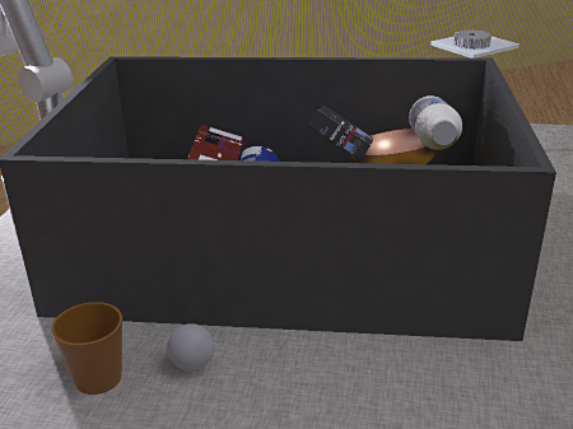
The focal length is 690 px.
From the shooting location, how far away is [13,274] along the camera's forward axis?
37.86 inches

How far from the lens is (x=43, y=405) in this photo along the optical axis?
736mm

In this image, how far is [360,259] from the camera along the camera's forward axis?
786 mm

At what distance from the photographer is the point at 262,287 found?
0.818 m

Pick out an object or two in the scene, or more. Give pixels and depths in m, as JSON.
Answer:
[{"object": "cup", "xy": [94, 358], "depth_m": 0.717}, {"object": "box", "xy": [341, 131], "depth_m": 0.951}, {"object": "ball", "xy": [190, 346], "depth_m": 0.752}, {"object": "bottle", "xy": [436, 122], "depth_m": 0.882}]

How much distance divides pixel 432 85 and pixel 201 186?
0.480 m

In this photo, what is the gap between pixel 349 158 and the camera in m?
1.151

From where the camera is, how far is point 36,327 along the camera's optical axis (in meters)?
0.855

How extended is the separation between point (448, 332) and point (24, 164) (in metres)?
0.527

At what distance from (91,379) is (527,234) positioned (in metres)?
0.495

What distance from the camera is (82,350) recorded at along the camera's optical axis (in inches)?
27.84

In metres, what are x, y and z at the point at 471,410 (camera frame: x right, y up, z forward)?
(0.193, -0.205, 0.724)

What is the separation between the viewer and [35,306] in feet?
2.841

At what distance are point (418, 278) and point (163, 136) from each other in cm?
55.4

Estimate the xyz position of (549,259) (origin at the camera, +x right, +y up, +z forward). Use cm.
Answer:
(36.7, -6.2, 97.5)
